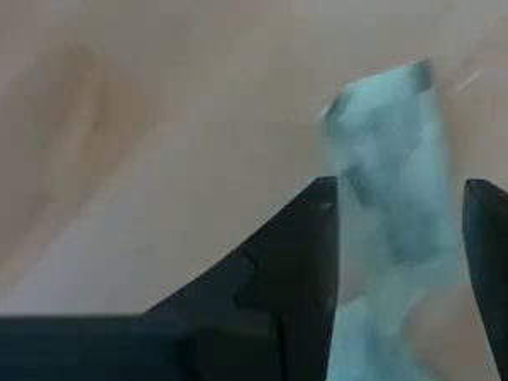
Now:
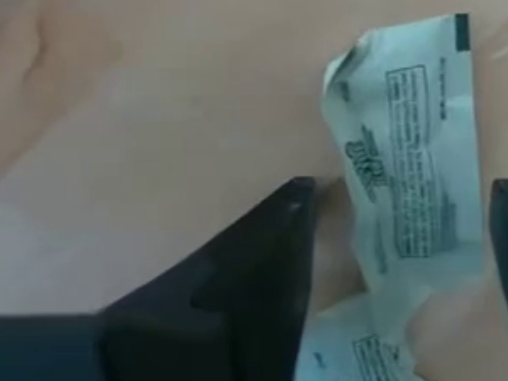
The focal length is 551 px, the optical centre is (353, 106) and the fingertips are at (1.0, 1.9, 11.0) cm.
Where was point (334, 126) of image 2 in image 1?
[331, 157]
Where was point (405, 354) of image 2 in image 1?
[406, 348]
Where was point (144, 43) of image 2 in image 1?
[180, 104]
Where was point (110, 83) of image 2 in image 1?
[155, 136]
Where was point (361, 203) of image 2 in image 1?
[356, 220]
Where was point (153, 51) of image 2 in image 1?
[186, 110]
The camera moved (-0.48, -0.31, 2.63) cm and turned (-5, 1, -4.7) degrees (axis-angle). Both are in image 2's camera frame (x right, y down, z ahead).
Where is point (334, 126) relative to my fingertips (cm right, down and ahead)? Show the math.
Match in image 1: (331, 157)
Lens distortion: small, but the shift is too small to rely on once the turn is undone
Depth ≈ 10.0 cm
Right of the camera = (x − centre x) × depth / focal length = (334 − 353) × 10.0 / 551 = -0.3 cm
Down from the camera = (y − centre y) × depth / focal length = (126 − 106) × 10.0 / 551 = 0.4 cm
Offset = (right, down, depth) − fingertips = (-0.3, 0.4, 10.0) − (1.0, 1.9, 11.0) = (-1.3, -1.5, -1.0) cm
Between the fingers? maybe
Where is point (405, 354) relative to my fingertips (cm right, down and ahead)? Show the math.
Match in image 1: (406, 348)
Lens distortion: small
With the camera's turn undone = (406, 348) rotated by (5, -1, 4.7) degrees = (377, 295)
Disparity in y = 295 − 354 = -59 px
Pixels from centre = 295 − 106 = 189 px
Depth = (focal length × move down − pixels from centre × move ahead) / disparity = (551 × (-0.31) − 189 × 2.63) / (-59) = (-170.81 − 497.07) / (-59) = -667.88 / (-59) = 11.3 cm
Right of the camera = (x − centre x) × depth / focal length = (405 − 353) × 11.3 / 551 = 1.1 cm
Down from the camera = (y − centre y) × depth / focal length = (354 − 106) × 11.3 / 551 = 5.1 cm
Offset = (right, down, depth) − fingertips = (1.1, 5.1, 11.3) − (1.0, 1.9, 11.0) = (0.1, 3.2, 0.3) cm
Between the fingers? no
